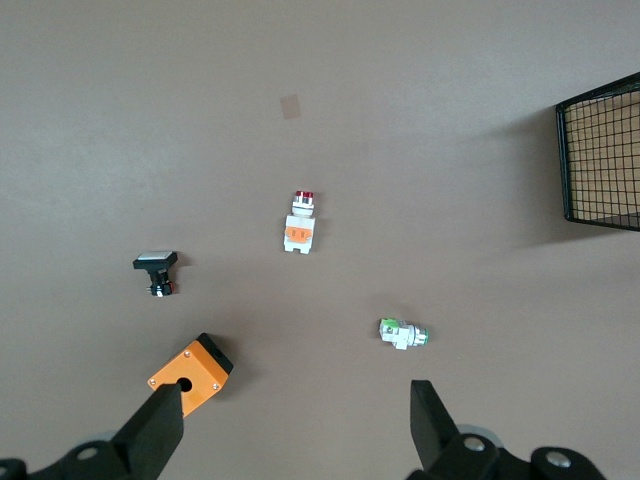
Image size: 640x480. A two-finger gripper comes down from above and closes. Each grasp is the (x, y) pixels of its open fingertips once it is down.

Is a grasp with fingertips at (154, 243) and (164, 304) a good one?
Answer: Yes

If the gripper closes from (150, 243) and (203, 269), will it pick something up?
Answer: No

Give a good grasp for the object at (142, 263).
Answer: [[145, 281], [180, 254]]

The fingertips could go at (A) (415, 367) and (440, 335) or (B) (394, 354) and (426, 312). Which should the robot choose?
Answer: B

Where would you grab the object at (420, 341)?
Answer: [[387, 345], [414, 314]]

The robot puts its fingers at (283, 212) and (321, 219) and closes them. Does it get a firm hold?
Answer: Yes

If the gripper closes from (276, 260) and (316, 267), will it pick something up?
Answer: No

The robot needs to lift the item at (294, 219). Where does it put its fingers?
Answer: [[280, 218], [322, 224]]

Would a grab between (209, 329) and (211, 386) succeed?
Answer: No

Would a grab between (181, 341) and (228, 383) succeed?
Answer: Yes

